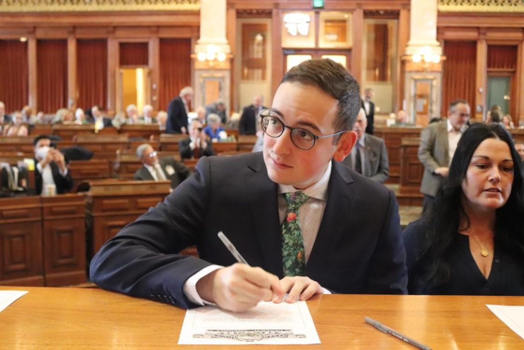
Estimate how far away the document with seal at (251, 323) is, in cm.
125.6
